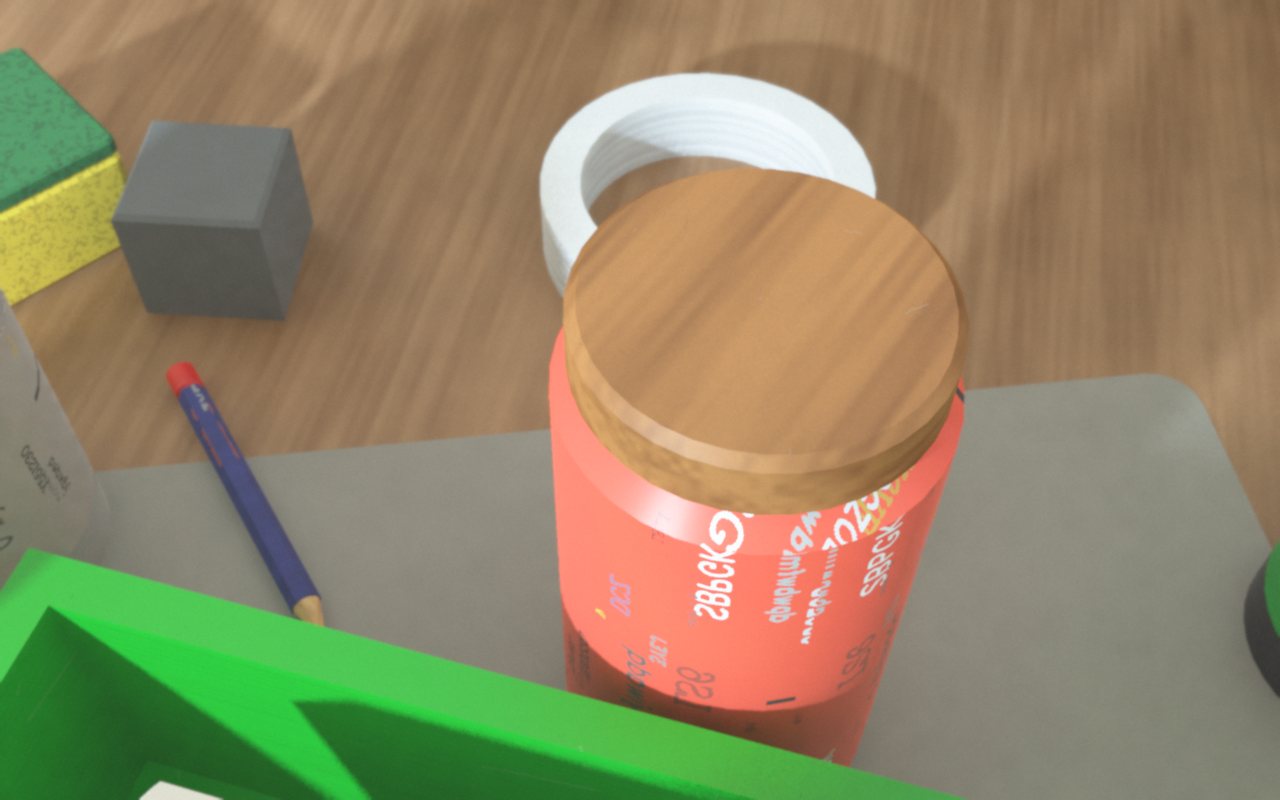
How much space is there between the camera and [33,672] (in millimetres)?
268

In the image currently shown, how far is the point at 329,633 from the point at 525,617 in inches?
3.66

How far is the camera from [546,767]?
0.859 ft

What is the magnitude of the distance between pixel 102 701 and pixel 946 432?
187 millimetres

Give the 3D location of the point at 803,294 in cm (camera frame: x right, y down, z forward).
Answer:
(2.6, -1.7, 22.4)

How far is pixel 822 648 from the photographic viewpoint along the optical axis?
0.247 metres

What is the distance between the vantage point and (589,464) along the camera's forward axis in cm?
22.6

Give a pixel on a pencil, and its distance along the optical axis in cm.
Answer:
[246, 494], 36.5 cm

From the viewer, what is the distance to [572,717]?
25.5 cm

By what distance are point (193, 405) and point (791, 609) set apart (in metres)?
0.213

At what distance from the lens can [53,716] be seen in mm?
279

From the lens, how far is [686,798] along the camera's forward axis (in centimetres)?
25.5

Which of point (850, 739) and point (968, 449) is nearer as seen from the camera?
point (850, 739)

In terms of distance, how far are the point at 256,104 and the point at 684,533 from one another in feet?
1.018

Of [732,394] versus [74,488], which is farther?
[74,488]

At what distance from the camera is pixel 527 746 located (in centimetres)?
25.7

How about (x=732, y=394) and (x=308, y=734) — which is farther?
(x=308, y=734)

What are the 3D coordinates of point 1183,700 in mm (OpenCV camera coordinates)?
(132, 73, 341)
